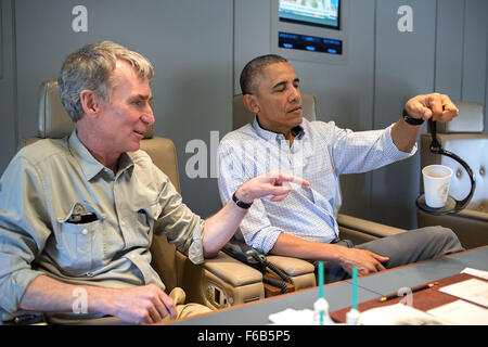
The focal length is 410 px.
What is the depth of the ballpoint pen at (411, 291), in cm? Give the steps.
Edge pixels: (379, 300), (434, 283)
Real size parallel to the image plane ≈ 14.0 cm
Size in the image = √((434 − 379)² + (300 − 283)²) = 58 px
Distance from the camera = focal length × real size ÷ size in the image = 410 × 14.0 ÷ 58 = 99.0 cm
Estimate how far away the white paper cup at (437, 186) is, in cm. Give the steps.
Edge pixels: (437, 164), (437, 208)
Real size parallel to the image plane ≈ 12.5 cm
Size in the image = 208 − 164 = 44 px
Distance from the camera = focal length × real size ÷ size in the image = 410 × 12.5 ÷ 44 = 116.5 cm
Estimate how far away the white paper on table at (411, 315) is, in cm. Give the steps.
Edge pixels: (358, 323), (450, 323)
Real size parallel to the image plane ≈ 18.5 cm
Size in the image = 450 − 358 = 92 px
Distance from the camera = focal length × real size ÷ size in the image = 410 × 18.5 ÷ 92 = 82.4 cm
